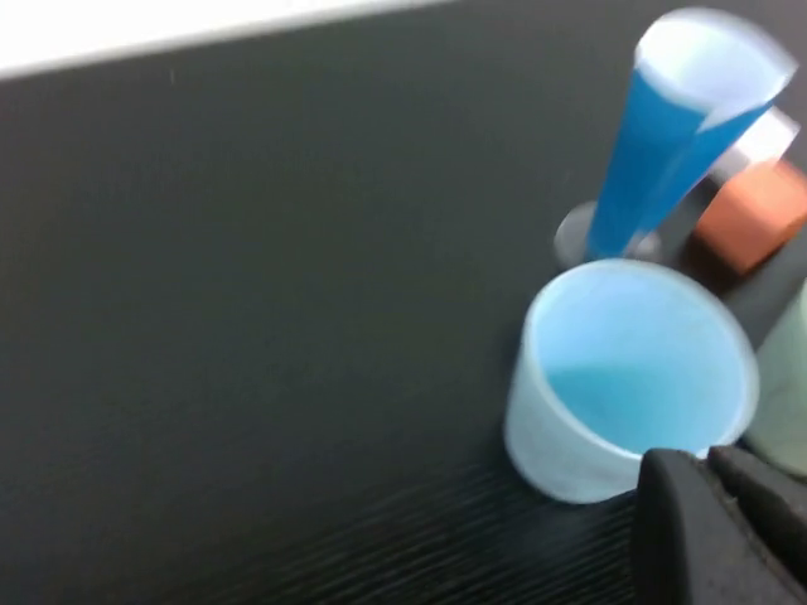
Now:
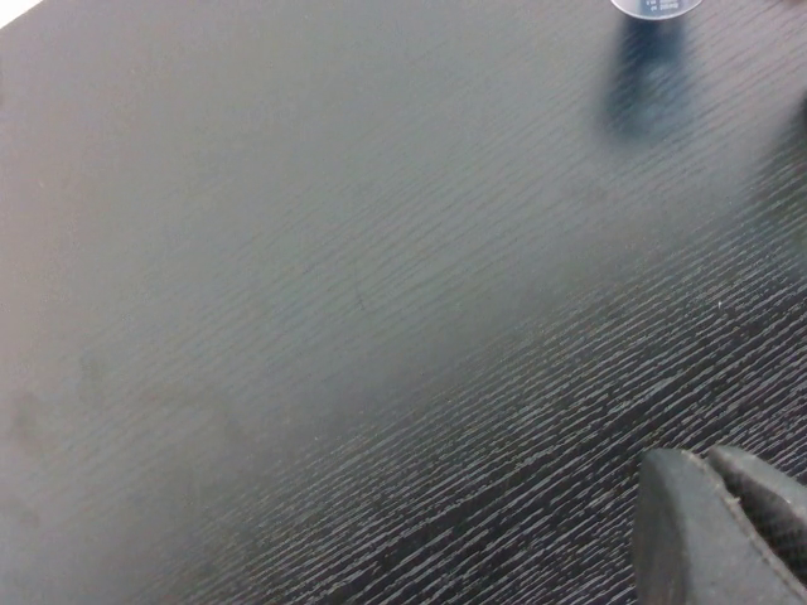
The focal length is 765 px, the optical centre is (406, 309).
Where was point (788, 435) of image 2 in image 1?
out of view
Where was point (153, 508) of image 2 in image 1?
out of view
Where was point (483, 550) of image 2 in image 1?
out of view
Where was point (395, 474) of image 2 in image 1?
out of view
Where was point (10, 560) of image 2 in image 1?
out of view
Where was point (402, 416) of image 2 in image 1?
out of view
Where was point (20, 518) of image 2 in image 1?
out of view
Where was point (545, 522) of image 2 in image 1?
out of view
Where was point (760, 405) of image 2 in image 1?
out of view
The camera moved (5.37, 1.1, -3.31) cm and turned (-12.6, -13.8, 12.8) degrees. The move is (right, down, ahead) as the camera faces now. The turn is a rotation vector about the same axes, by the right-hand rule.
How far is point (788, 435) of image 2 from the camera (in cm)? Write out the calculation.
Same point in image 1: out of view, so can't triangulate
Depth by eye ≈ 30.8 cm
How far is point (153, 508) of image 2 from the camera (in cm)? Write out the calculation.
Same point in image 1: out of view, so can't triangulate
Depth by eye ≈ 37.2 cm
